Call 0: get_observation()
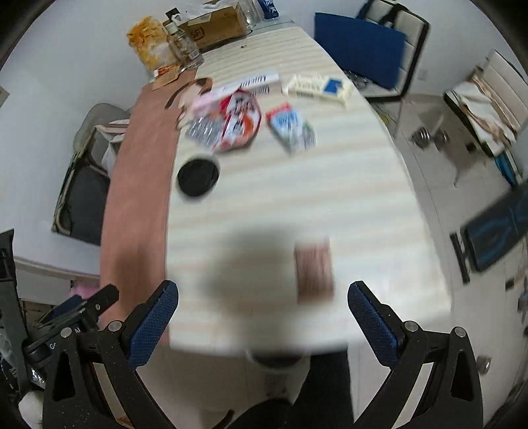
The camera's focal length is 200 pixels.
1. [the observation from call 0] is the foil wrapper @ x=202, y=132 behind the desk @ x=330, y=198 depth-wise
yep
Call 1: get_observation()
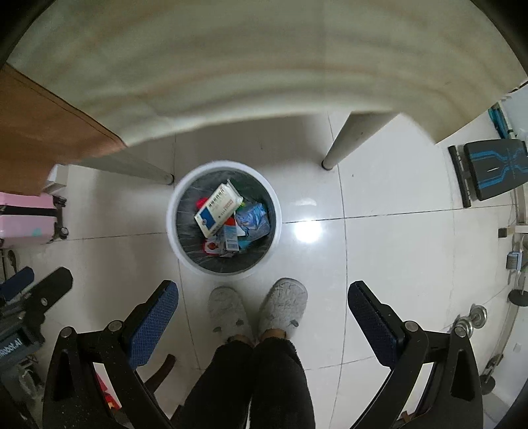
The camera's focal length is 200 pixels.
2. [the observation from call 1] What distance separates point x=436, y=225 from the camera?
It's 61.9 centimeters away.
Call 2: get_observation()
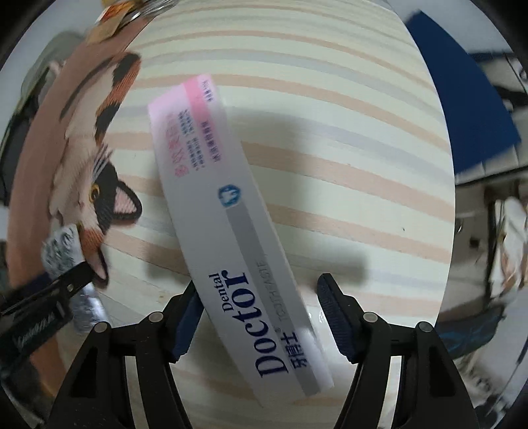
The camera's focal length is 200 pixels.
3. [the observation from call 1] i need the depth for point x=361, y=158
I'd say 63.6 centimeters.
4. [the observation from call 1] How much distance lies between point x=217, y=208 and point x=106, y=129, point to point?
approx 31.6 centimeters
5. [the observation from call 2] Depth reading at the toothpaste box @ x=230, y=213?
Looks like 8.7 centimeters.
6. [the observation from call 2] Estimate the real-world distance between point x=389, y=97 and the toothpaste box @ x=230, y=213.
Looks like 16.8 centimeters.
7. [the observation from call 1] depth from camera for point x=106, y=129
Estimated at 16.9 centimeters.
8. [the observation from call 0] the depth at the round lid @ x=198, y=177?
Estimated at 36.5 centimeters.
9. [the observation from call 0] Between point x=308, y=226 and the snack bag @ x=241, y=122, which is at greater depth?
My answer is the snack bag @ x=241, y=122.
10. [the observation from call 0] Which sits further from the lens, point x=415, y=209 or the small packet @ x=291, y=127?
I think the small packet @ x=291, y=127.
